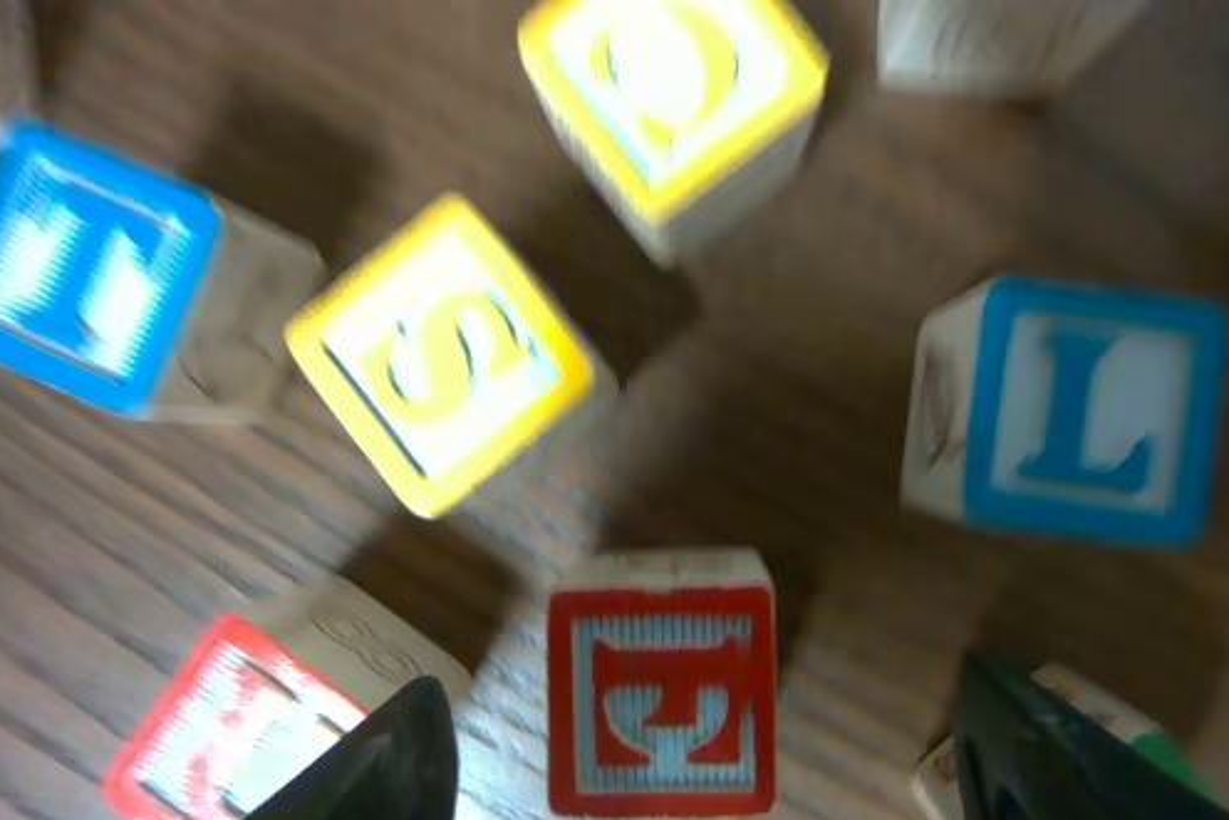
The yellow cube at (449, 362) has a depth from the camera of 10 cm.
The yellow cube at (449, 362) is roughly 3 cm across.
